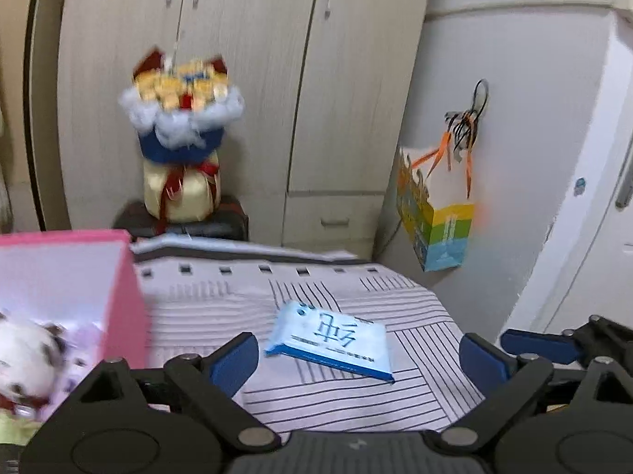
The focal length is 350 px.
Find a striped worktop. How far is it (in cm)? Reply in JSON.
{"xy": [425, 304], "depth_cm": 46.0}
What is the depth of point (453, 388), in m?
0.338
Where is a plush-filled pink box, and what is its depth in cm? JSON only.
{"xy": [119, 294], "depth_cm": 21.2}
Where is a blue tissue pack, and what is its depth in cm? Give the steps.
Position in the image: (335, 340)
Opposite edges: (274, 327), (389, 352)
Size in pixels = √((389 - 274)² + (352 - 327)²) = 118 px
Physical size ≈ 11.9 cm
Depth = focal length × physical size / size in pixels = 350 × 11.9 / 118 = 35.3 cm
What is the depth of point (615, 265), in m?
0.676
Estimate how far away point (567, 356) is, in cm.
18.2
